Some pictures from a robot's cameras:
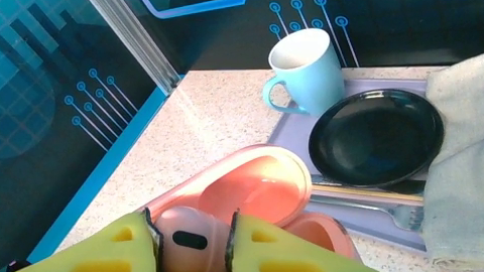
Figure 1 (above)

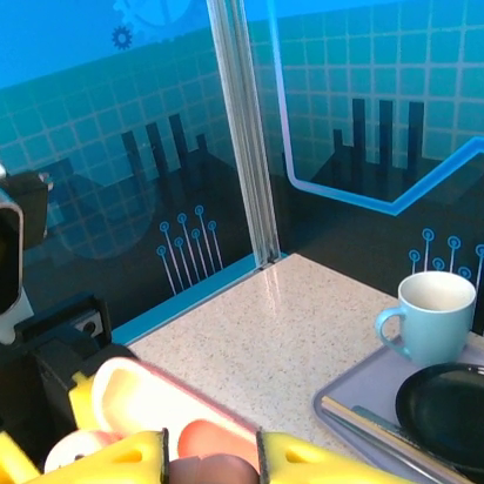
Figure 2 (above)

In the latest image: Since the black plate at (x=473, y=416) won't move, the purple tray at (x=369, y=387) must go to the right in the image to meet it.
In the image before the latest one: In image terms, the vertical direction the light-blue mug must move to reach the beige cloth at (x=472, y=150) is down.
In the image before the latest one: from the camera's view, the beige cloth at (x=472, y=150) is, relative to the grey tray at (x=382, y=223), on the right.
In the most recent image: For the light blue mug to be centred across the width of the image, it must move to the left.
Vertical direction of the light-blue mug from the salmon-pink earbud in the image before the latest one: up
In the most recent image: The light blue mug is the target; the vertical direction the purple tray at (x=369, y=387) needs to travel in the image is up.
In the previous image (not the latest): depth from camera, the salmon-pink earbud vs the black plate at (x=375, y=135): closer
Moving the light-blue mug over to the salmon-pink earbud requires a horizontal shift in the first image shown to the left.
